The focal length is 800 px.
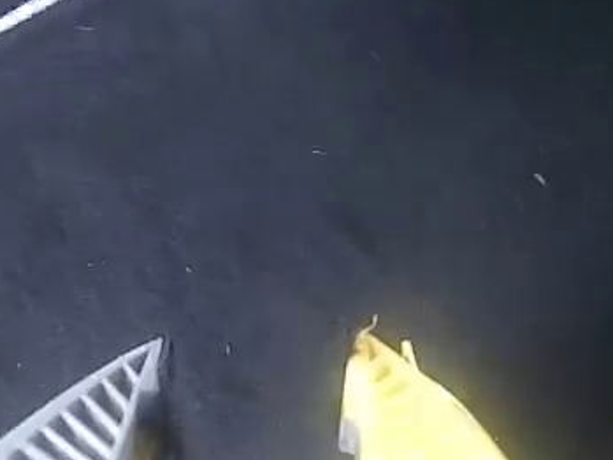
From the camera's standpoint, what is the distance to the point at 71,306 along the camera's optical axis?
0.235 metres

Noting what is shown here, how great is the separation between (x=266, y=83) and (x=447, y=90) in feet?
0.157

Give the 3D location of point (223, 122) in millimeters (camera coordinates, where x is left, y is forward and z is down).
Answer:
(23, 220, -30)

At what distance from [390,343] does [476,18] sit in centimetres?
9.0

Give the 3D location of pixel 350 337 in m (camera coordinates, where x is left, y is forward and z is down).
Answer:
(-0.012, 0.227, 0.031)

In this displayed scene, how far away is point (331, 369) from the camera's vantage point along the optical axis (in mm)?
230

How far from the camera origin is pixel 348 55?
0.703 feet

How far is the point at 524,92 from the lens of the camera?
0.212 m

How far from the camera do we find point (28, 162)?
229 mm

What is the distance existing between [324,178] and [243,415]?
75 millimetres

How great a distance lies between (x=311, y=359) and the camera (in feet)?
0.755

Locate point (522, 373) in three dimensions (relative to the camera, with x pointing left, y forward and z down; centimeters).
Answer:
(-5.9, 22.5, 4.0)

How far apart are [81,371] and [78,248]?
0.038 metres

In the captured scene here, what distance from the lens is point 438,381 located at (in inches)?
8.95

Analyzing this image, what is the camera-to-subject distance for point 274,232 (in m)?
0.224

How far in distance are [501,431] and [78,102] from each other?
151 millimetres

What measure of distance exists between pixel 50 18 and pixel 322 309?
112mm

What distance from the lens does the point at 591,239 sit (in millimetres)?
217
